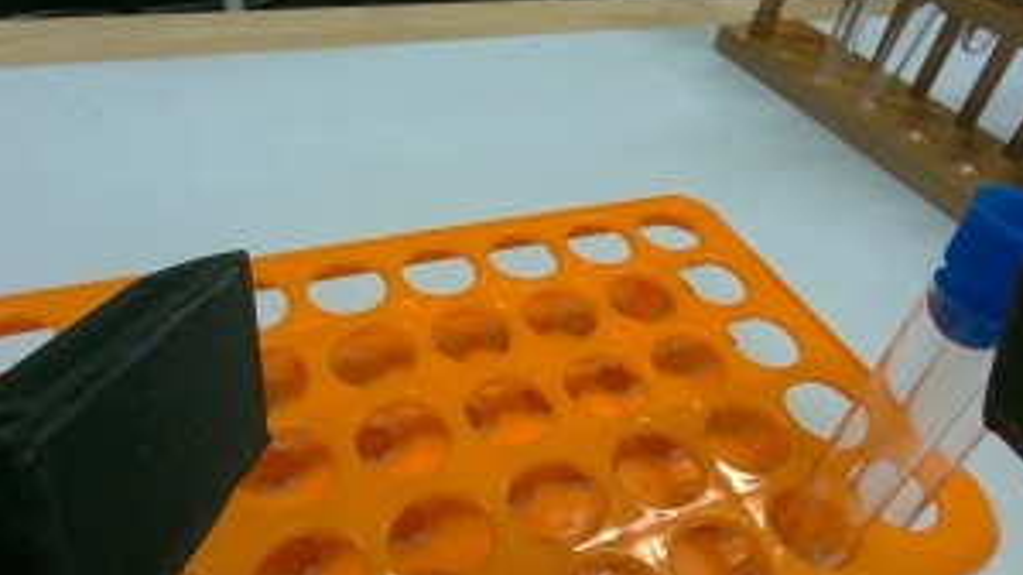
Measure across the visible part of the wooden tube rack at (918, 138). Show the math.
Actual size ≈ 9.1 cm
Edge pixels: (929, 201), (1019, 1)
Size in pixels = √((1019 − 929)² + (201 − 1)²) = 219 px
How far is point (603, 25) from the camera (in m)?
0.508
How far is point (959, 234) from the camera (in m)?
0.095
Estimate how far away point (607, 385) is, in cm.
17.0
